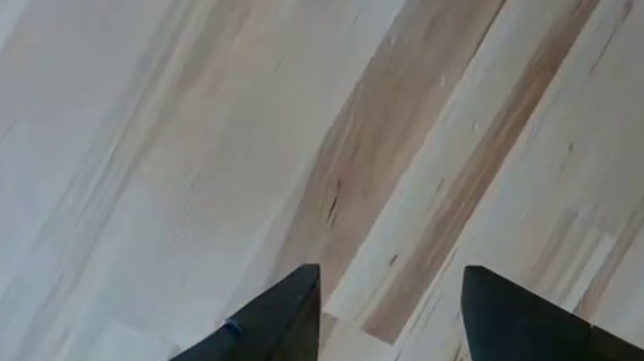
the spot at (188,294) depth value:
0.232 metres
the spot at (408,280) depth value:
0.247 metres
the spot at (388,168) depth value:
0.239 metres
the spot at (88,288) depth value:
0.225 metres
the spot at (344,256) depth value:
0.241 metres
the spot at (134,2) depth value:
0.215 metres
